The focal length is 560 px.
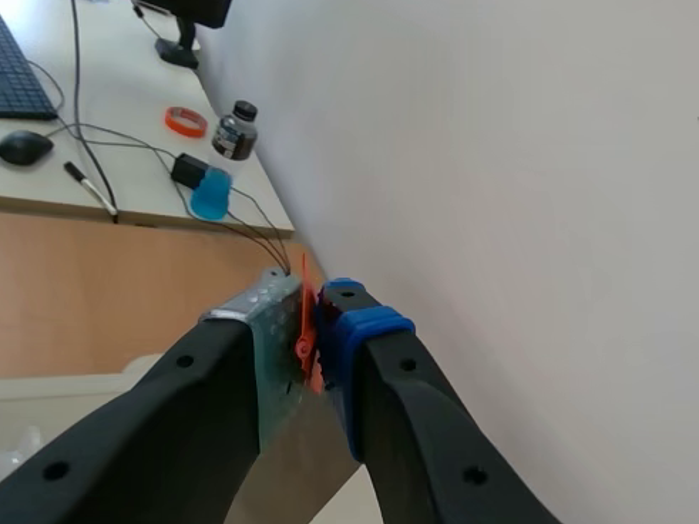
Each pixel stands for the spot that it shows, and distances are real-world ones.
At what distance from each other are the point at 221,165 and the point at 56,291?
34.5 centimetres

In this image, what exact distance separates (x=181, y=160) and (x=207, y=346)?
1.019 metres

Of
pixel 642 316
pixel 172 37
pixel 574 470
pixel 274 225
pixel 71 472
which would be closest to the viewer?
pixel 71 472

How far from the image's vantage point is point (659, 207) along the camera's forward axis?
576mm

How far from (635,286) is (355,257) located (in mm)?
511

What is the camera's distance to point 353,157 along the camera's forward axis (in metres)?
1.018

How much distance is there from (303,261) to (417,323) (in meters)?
0.268

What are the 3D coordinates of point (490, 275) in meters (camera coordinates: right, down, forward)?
(0.193, 0.019, 0.756)

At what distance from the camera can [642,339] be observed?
1.911 ft

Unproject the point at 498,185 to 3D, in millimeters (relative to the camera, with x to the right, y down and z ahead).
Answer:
(202, -102, 751)

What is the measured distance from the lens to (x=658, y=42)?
58.2 centimetres

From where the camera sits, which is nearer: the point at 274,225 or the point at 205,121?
the point at 274,225

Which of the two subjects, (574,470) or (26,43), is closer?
(574,470)

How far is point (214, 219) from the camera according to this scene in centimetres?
103.3

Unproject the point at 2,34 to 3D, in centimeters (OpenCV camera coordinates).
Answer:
(-69.6, -45.5, 114.7)

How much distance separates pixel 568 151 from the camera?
26.23 inches

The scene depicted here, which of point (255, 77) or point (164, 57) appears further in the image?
point (164, 57)

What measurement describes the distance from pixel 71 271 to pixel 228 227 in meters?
0.309

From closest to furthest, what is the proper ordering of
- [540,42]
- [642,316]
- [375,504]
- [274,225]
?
[375,504], [642,316], [540,42], [274,225]

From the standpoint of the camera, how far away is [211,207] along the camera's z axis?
1024 millimetres

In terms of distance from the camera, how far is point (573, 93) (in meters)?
0.663

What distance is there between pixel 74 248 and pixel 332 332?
829 mm

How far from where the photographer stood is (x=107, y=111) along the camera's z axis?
114.1 centimetres
